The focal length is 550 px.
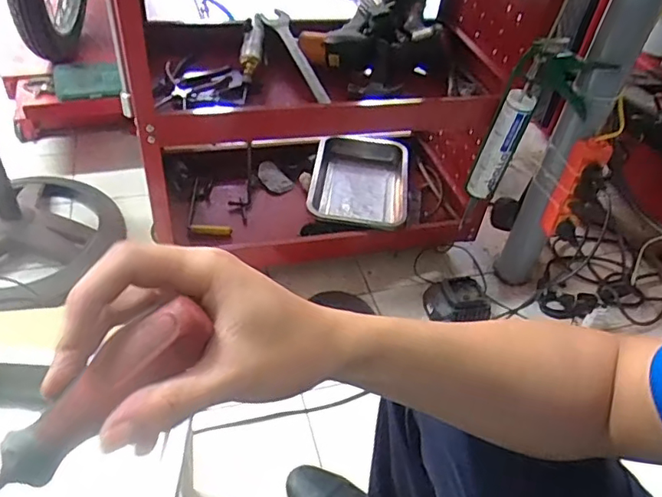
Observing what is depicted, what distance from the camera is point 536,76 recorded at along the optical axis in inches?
34.67

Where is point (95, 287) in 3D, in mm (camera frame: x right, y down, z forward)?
(-100, 16, 235)

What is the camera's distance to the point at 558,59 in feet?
2.763

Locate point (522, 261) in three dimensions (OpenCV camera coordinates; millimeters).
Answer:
(405, 27, 1164)

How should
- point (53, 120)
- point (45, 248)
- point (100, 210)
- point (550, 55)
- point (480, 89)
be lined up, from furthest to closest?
point (53, 120)
point (100, 210)
point (45, 248)
point (480, 89)
point (550, 55)

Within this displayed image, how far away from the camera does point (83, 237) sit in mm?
1108

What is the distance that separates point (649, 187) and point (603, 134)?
9.32 inches

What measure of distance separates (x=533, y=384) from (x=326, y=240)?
0.754m

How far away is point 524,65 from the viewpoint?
84.4 cm

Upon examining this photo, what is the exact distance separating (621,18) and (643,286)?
603mm

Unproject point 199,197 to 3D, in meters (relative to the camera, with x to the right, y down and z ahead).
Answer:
(-0.277, -0.108, 1.165)

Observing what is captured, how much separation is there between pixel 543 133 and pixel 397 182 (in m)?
0.518

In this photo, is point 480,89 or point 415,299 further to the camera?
point 415,299

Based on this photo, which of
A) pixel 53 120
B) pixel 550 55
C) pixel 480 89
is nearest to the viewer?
pixel 550 55

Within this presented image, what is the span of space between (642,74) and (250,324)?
113.2 centimetres

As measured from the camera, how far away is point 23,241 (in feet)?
3.502

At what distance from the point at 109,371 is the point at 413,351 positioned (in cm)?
16.0

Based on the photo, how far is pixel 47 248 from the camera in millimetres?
1082

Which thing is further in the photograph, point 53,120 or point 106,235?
point 53,120

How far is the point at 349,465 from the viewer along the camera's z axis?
33.23 inches

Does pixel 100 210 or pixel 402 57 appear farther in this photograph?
pixel 100 210

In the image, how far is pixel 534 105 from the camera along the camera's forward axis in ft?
2.865

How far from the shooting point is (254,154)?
124.4cm
